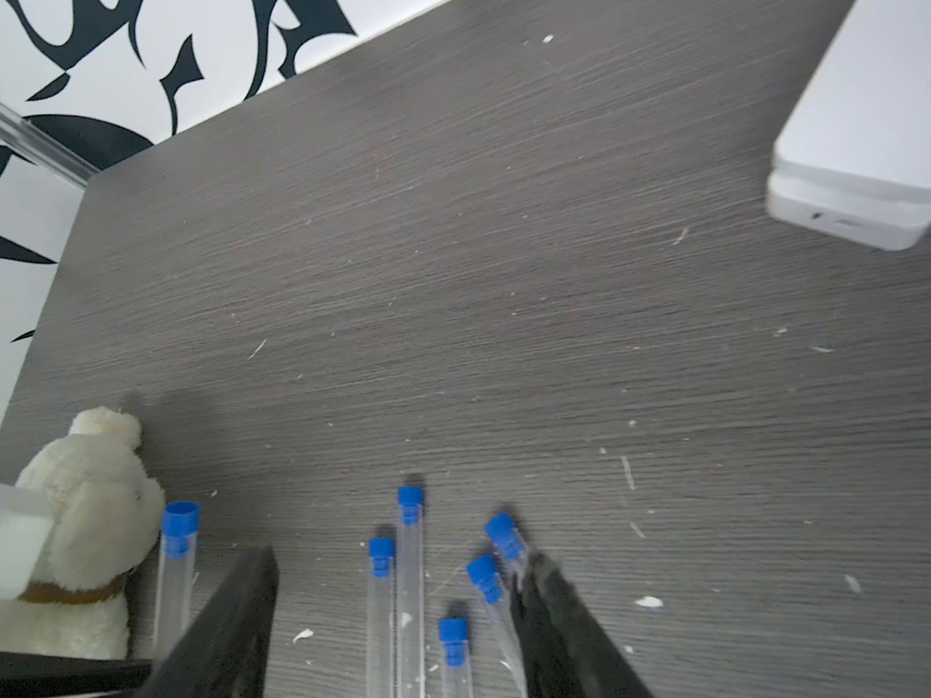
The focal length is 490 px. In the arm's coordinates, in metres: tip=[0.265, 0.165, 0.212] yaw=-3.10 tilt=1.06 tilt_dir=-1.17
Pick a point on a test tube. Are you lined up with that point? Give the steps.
Test tube: pixel (379, 547)
Spot straight below the gripper: (621, 578)
Offset right in the image ≈ -0.139 m
Offset up in the image ≈ 0.014 m
Image right, in the arm's axes = (cos(yaw), sin(yaw)) = (cos(-3.10), sin(-3.10)) = (-0.999, -0.042)
Image up, in the arm's axes = (-sin(yaw), cos(yaw)) = (0.042, -0.999)
Move = offset right × image right + offset up × image up = -0.139 × (-0.999, -0.042) + 0.014 × (0.042, -0.999) = (0.139, -0.008) m
Target = tip + move = (0.265, 0.165) + (0.139, -0.008) = (0.404, 0.157) m
Distance to move = √(0.139² + (-0.008)²) = 0.139 m
Lined up (within 0.02 m)? 0.139 ≥ 0.02, so no
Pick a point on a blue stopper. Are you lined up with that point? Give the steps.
Blue stopper: pixel (486, 580)
Spot straight below the gripper: (621, 578)
Offset right in the image ≈ -0.068 m
Offset up in the image ≈ -0.002 m
Image right, in the arm's axes = (cos(yaw), sin(yaw)) = (cos(-3.10), sin(-3.10)) = (-0.999, -0.042)
Image up, in the arm's axes = (-sin(yaw), cos(yaw)) = (0.042, -0.999)
Move = offset right × image right + offset up × image up = -0.068 × (-0.999, -0.042) + (-0.002) × (0.042, -0.999) = (0.068, 0.005) m
Target = tip + move = (0.265, 0.165) + (0.068, 0.005) = (0.333, 0.170) m
Distance to move = √(0.068² + 0.005²) = 0.068 m
Lined up (within 0.02 m)? 0.068 ≥ 0.02, so no
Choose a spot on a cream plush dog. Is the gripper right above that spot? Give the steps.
Cream plush dog: pixel (66, 616)
Spot straight below the gripper: (621, 578)
Offset right in the image ≈ -0.362 m
Offset up in the image ≈ -0.028 m
Image right, in the arm's axes = (cos(yaw), sin(yaw)) = (cos(-3.10), sin(-3.10)) = (-0.999, -0.042)
Image up, in the arm's axes = (-sin(yaw), cos(yaw)) = (0.042, -0.999)
Move = offset right × image right + offset up × image up = -0.362 × (-0.999, -0.042) + (-0.028) × (0.042, -0.999) = (0.360, 0.043) m
Target = tip + move = (0.265, 0.165) + (0.360, 0.043) = (0.625, 0.208) m
Distance to move = √(0.360² + 0.043²) = 0.363 m
Lined up (within 0.02 m)? 0.363 ≥ 0.02, so no
